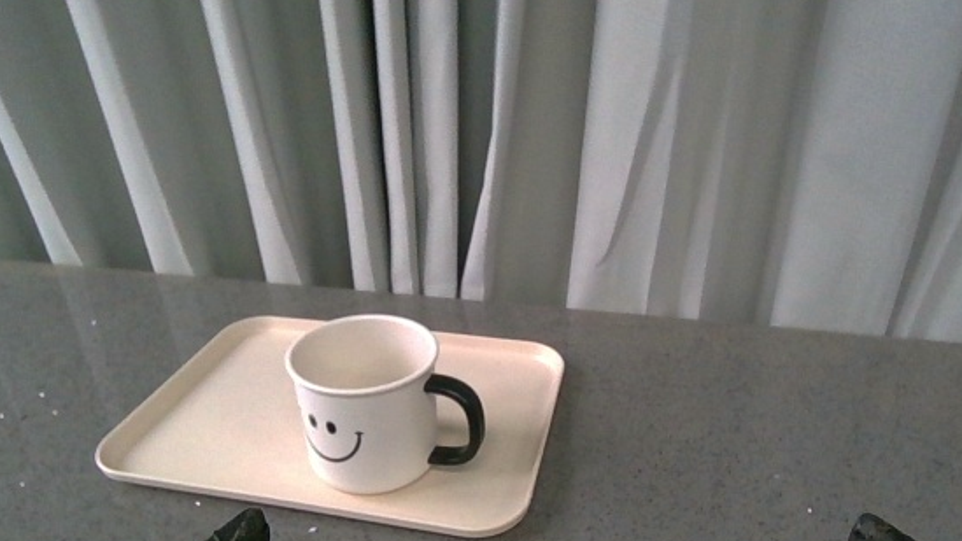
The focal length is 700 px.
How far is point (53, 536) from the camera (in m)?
0.43
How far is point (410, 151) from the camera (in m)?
0.63
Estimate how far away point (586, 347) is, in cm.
62.3
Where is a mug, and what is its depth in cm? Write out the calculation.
Location: (363, 368)
Opposite edges: (366, 315), (408, 484)
Size in pixels = sqrt((408 - 366)^2 + (484 - 315)^2) = 174 px
True size: about 11.6 cm
Depth = focal length * true size / size in pixels = 700 * 11.6 / 174 = 46.7 cm
